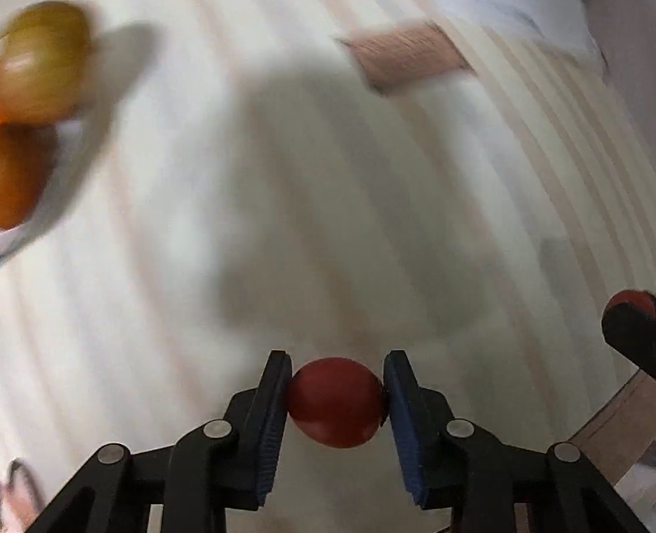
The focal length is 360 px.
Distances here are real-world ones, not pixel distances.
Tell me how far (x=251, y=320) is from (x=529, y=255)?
0.515ft

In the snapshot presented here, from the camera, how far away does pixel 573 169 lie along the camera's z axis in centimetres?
19.8

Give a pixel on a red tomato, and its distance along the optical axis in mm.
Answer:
(336, 411), 105 mm

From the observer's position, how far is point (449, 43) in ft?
0.674

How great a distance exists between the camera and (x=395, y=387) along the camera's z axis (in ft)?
0.331

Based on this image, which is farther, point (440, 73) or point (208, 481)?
point (440, 73)

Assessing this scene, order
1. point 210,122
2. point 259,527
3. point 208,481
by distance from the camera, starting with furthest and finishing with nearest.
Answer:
point 210,122 > point 259,527 > point 208,481

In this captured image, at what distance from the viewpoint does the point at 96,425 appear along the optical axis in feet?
0.514

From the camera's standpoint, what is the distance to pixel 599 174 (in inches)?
7.88

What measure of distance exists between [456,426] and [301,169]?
0.146 meters

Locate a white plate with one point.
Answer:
(9, 249)

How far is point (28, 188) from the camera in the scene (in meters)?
0.141

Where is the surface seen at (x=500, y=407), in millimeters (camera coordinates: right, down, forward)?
(95, 78, 172)

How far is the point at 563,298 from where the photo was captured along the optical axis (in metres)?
0.184

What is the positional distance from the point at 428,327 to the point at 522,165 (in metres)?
0.118

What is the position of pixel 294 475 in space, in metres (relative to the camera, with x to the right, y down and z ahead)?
(-0.017, 0.105, 0.161)

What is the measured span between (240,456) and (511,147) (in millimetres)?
216

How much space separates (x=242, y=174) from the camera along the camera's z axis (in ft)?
0.596

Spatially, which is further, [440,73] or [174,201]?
[440,73]
